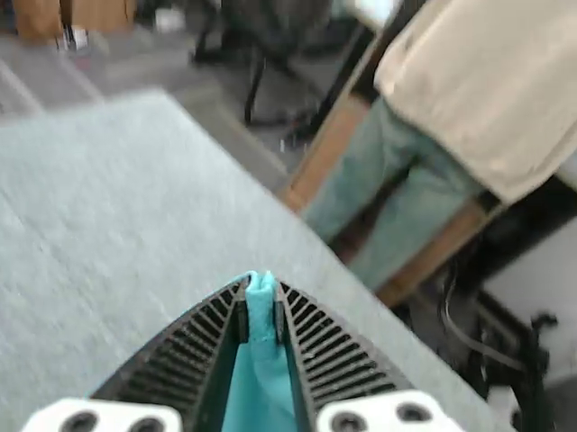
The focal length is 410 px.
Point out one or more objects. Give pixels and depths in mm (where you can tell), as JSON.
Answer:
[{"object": "teal shirt", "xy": [262, 361]}, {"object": "table", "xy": [109, 199], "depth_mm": 504}]

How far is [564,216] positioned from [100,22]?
1963 millimetres

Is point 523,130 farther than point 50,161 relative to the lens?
Yes

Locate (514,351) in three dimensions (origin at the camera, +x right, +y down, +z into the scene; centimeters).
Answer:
(90.3, 53.4, 157.9)

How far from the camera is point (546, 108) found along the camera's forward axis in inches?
29.29

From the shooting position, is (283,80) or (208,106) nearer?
(208,106)

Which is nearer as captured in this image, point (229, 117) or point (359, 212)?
point (359, 212)

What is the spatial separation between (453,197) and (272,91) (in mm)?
1380

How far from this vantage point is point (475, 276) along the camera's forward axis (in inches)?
64.29

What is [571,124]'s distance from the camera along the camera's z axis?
2.430 feet

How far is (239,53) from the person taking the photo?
204.2cm

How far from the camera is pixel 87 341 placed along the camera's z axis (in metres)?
0.394

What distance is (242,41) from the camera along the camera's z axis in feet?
6.441

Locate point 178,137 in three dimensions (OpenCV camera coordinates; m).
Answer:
(-0.154, -0.115, 0.627)

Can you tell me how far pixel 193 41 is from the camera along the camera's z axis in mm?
2133

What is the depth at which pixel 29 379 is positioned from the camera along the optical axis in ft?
1.163

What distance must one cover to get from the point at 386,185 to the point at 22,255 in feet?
2.713

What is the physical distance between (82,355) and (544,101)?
820 millimetres
